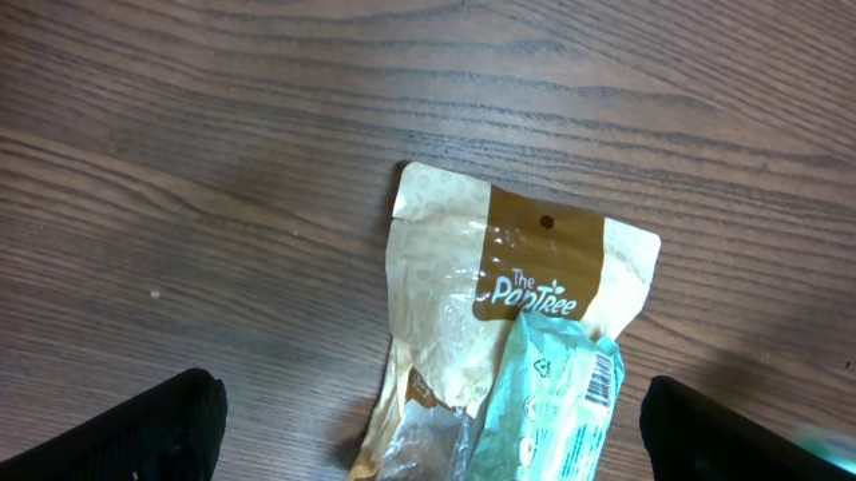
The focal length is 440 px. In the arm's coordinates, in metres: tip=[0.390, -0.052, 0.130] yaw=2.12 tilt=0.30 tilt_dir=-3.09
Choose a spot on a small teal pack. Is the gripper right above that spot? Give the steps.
Small teal pack: pixel (557, 386)
Where the gripper would land: (393, 270)
Error right in the image ≈ 0.074 m
Error up in the image ≈ -0.052 m
Image right, in the arm's axes = (cos(yaw), sin(yaw)) = (cos(2.12), sin(2.12)) = (-0.522, 0.853)
Image up, in the arm's axes = (-sin(yaw), cos(yaw)) = (-0.853, -0.522)
Move = error right × image right + error up × image up = 0.074 × (-0.522, 0.853) + (-0.052) × (-0.853, -0.522) = (0.006, 0.090) m
Goal = tip + move = (0.390, -0.052) + (0.006, 0.090) = (0.396, 0.038) m
Distance to move = √(0.006² + 0.090²) = 0.090 m
Lined up (within 0.02 m)? 0.090 ≥ 0.02, so no
